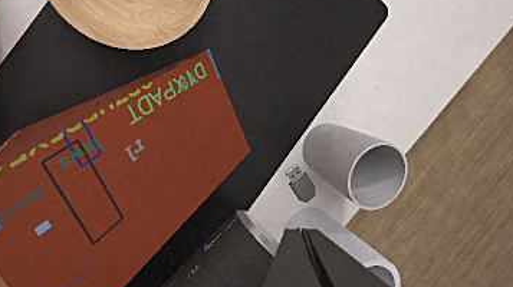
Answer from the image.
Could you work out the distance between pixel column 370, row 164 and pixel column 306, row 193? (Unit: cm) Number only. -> 6
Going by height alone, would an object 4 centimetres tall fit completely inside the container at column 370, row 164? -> yep
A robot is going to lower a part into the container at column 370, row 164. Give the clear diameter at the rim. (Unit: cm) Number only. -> 5
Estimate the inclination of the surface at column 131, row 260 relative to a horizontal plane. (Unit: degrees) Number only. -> 37
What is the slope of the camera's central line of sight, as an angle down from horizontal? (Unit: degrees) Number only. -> 63
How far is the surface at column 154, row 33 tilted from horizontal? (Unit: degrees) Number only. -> 57
